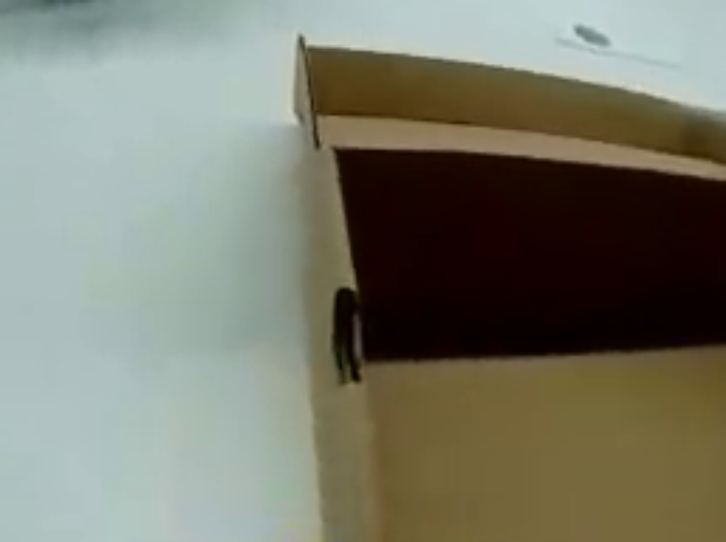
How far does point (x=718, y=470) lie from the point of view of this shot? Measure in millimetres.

215 millimetres

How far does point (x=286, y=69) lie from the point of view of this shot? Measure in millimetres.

405 millimetres

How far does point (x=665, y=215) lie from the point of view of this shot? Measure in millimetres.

220 millimetres

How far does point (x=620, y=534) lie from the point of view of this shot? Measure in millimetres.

193 millimetres

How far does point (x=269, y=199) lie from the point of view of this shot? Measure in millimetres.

309 millimetres

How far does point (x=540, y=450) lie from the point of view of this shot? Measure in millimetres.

217 millimetres

